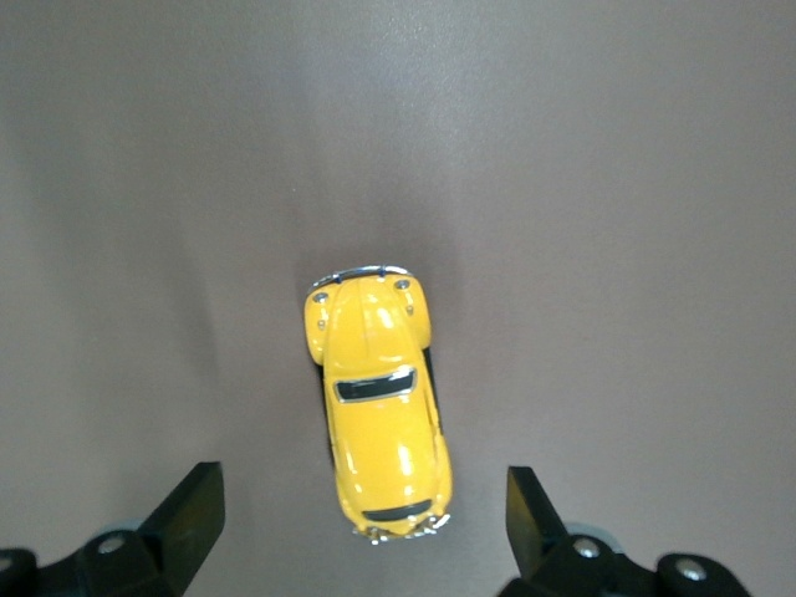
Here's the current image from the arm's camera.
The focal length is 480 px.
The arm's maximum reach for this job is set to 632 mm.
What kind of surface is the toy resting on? A plain, smooth grey surface
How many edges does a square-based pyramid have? Eight edges
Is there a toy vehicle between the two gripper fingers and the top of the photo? Yes, there is
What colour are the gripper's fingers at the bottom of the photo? Black
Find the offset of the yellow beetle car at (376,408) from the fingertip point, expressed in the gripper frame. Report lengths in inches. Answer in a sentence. For the jaws to reach the yellow beetle car at (376,408), they need to travel 0.1 inches to the right, 0.8 inches up and 0.4 inches forward.
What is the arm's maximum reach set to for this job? The arm's maximum reach is set to 632 mm.
